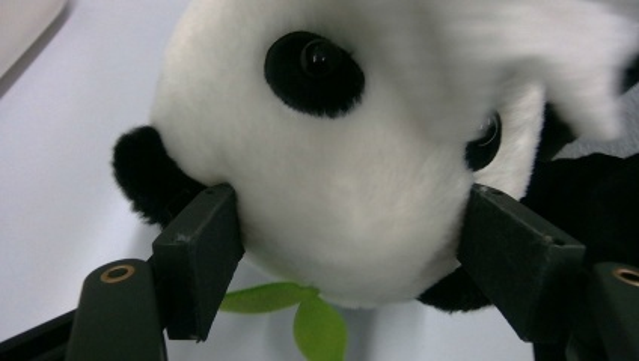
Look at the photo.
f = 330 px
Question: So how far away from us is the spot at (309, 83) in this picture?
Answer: about 8.2 cm

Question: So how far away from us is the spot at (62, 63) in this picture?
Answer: about 19.5 cm

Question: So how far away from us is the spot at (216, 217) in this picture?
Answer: about 7.6 cm

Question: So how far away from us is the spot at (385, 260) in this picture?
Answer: about 8.5 cm

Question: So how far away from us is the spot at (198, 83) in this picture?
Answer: about 8.6 cm

